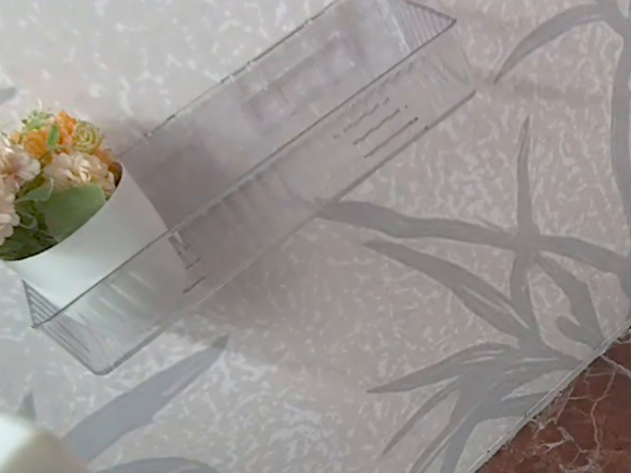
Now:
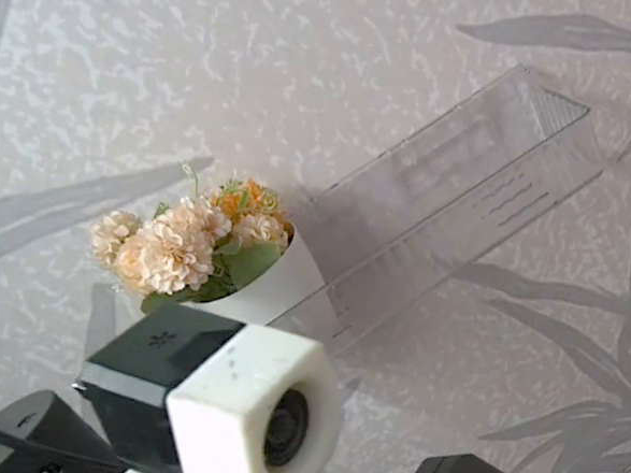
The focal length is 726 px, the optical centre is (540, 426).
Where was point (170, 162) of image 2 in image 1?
out of view
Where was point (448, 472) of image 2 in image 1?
moved
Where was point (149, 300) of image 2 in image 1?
out of view
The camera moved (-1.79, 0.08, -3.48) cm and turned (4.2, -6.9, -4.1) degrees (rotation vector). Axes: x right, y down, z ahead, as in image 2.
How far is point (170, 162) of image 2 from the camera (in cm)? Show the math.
Same point in image 1: out of view, so can't triangulate
Depth by eye ≈ 59.2 cm
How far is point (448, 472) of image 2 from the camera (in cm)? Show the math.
Same point in image 1: it moved, so can't triangulate
Depth by eye ≈ 23.2 cm
